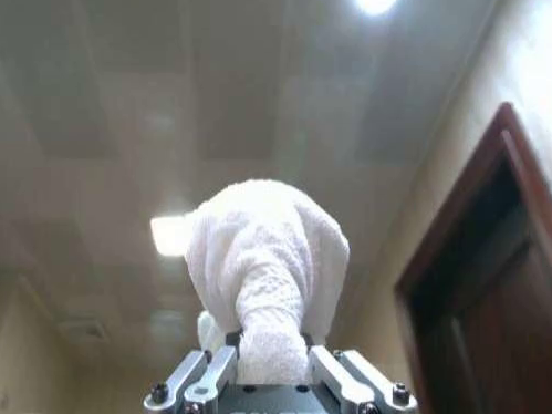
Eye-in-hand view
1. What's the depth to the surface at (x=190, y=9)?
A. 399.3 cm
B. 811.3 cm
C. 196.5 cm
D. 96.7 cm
D
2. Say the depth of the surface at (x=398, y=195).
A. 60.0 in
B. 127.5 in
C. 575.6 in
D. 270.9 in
A
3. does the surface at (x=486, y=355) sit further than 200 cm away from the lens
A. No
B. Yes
A
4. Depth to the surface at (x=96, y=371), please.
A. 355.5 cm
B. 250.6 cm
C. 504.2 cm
B
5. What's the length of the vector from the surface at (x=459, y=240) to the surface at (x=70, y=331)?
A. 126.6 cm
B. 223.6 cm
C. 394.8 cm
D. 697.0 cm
B
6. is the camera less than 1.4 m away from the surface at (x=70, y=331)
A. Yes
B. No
B
